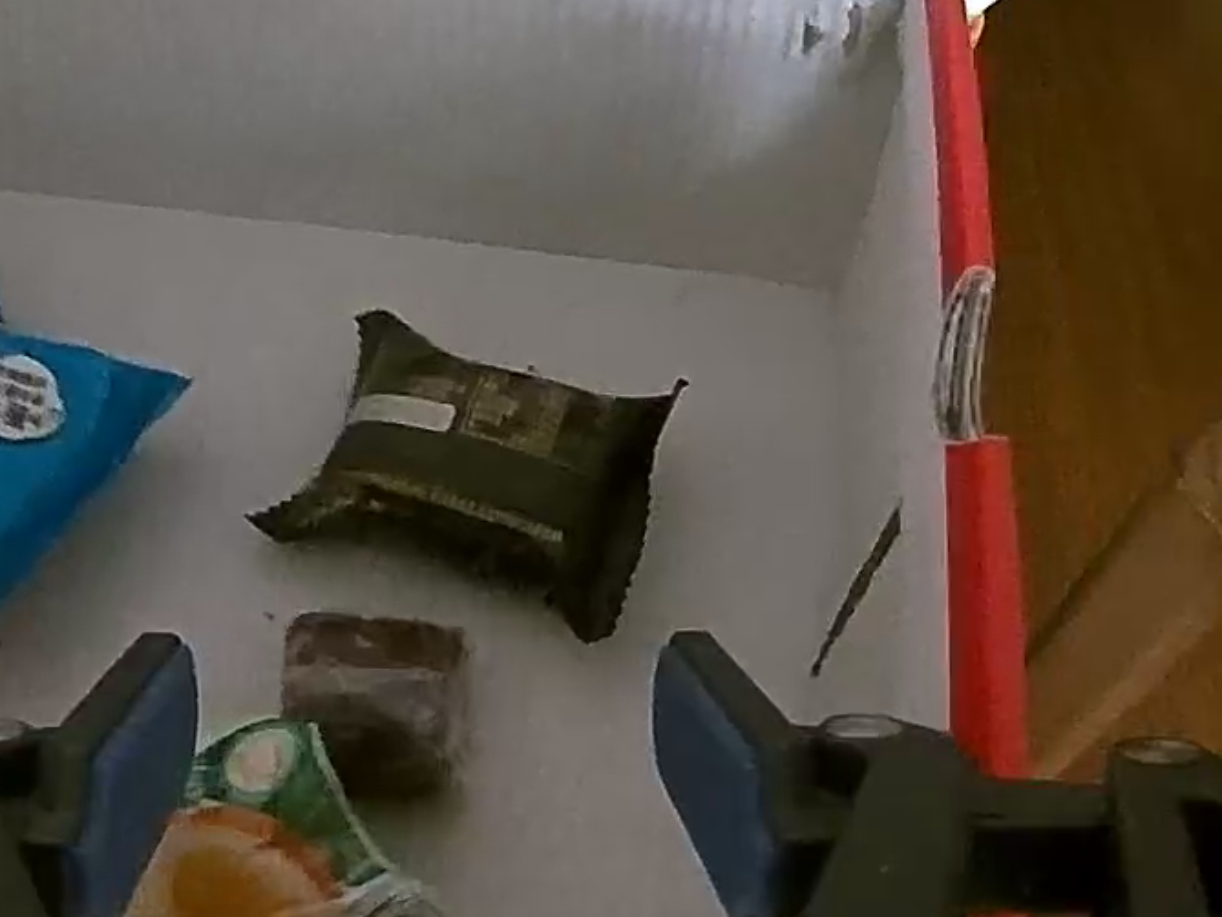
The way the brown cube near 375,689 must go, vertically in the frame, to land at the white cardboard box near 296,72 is up.
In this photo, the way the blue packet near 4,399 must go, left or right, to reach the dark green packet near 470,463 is right.
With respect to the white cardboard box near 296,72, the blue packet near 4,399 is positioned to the left in the frame.
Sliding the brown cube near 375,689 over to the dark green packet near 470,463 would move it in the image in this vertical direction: up.
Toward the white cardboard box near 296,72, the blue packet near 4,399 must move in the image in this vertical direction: up.
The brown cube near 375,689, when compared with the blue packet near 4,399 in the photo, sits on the right.
